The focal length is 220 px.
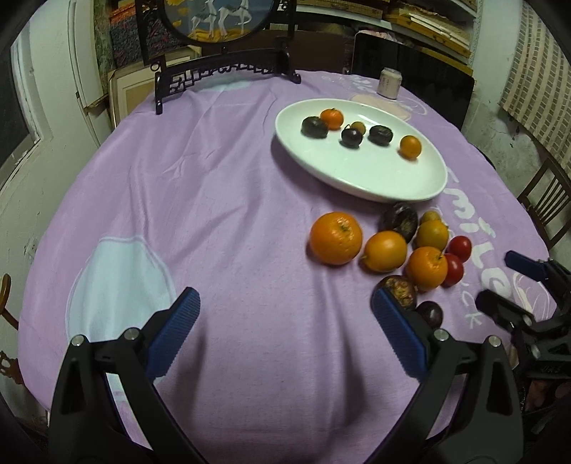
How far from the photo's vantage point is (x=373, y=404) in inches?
4.27

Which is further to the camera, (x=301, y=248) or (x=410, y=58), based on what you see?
(x=410, y=58)

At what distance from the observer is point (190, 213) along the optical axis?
0.681 feet

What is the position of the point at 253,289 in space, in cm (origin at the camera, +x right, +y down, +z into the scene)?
(-2.5, 4.9, 16.5)

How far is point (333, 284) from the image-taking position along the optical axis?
6.77 inches

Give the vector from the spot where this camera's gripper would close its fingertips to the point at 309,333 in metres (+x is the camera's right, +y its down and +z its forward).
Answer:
(0.018, 0.043, 0.016)

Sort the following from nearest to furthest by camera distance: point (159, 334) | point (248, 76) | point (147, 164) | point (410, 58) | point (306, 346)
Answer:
point (159, 334) < point (306, 346) < point (147, 164) < point (248, 76) < point (410, 58)

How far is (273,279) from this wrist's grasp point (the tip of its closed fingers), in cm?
4.3

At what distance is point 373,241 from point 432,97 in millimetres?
1856

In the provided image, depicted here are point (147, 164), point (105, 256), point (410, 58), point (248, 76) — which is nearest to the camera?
point (105, 256)

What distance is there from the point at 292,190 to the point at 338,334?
0.154 meters

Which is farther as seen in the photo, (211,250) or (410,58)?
(410,58)

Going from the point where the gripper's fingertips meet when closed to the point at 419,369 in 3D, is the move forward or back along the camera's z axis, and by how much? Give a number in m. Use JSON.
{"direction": "back", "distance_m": 0.075}

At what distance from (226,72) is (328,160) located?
44.1 centimetres

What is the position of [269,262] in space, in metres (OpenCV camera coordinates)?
(-0.013, 0.030, 0.181)

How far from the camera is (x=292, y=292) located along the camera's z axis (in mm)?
166

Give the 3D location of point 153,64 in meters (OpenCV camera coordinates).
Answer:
(-0.313, -0.385, 0.340)

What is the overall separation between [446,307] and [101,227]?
1.232 feet

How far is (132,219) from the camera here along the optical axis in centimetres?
19.8

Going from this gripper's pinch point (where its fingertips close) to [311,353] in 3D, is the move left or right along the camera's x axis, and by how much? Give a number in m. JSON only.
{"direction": "right", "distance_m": 0.019}

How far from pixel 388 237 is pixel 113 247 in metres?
0.261

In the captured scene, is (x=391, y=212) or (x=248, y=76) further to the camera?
(x=248, y=76)

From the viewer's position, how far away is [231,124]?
327 millimetres

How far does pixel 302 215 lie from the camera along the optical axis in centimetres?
21.5

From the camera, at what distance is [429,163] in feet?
0.901

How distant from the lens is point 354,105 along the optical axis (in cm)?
34.6

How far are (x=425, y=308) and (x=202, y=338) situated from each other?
16.9 cm
